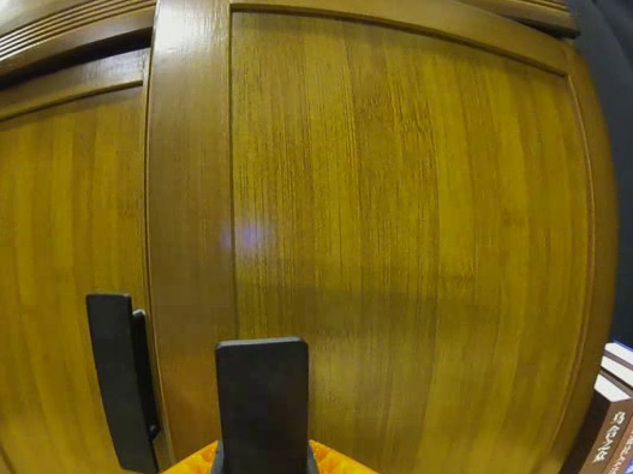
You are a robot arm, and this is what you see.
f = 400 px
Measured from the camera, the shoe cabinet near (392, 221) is 22 centimeters away.
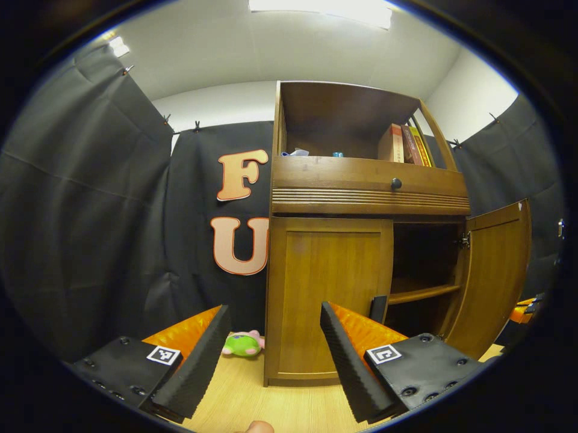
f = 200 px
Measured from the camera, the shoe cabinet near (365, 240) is 40 centimeters away.
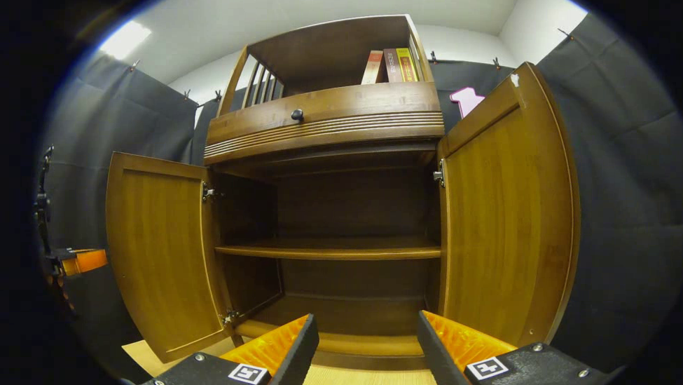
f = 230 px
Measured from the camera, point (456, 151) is 31 centimeters away.
